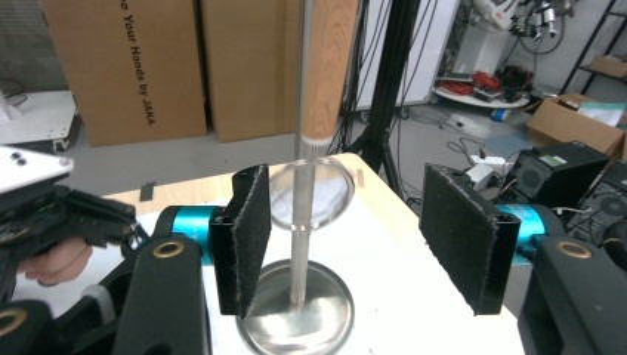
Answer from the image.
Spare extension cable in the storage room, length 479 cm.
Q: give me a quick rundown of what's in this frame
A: A black two-jaw gripper is open over a light wood table with a white surface, where a metal pole stands on a round shiny base next to a wooden-handled item with a round, see-through end. A hand and some dark equipment are at the left edge. Behind are large cardboard boxes, a black stand, cables and other lab gear on a grey floor.
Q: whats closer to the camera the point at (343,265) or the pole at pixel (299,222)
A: The pole at pixel (299,222)
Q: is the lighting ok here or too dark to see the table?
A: bright enough, table clearly visible
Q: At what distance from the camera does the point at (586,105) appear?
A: 228 cm
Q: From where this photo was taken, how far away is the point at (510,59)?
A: 323 cm
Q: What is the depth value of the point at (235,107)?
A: 183 cm
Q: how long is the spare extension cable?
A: 479 cm
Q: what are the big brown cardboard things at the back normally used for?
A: packing and shipping goods
